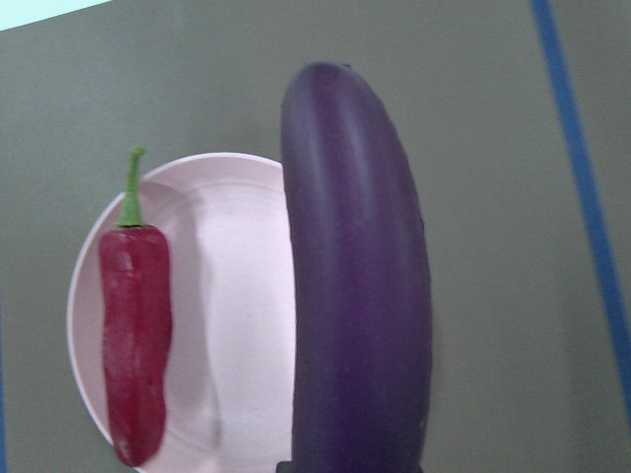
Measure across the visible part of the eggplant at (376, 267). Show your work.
Physical span ≈ 3.1 cm
Endpoints: (294, 266), (428, 268)
Span in the image = sqrt((428 - 294)^2 + (268 - 266)^2) = 134 px
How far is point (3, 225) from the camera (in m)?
0.338
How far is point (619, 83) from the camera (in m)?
0.255
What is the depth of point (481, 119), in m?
0.270
